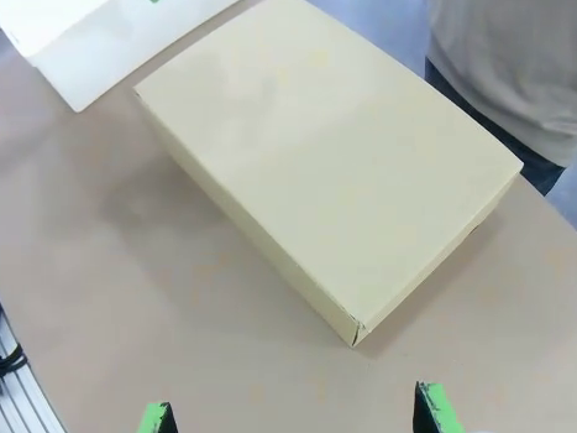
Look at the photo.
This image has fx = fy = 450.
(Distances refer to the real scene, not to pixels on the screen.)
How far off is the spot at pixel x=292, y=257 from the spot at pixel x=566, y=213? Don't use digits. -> one hundred forty-four centimetres
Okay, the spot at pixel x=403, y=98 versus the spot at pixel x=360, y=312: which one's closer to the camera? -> the spot at pixel x=360, y=312
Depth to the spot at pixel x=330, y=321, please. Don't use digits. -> forty-two centimetres
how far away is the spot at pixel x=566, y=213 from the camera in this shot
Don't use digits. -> one hundred forty centimetres
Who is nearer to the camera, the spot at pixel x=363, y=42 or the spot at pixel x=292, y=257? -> the spot at pixel x=292, y=257
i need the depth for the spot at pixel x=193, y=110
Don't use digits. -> forty-three centimetres
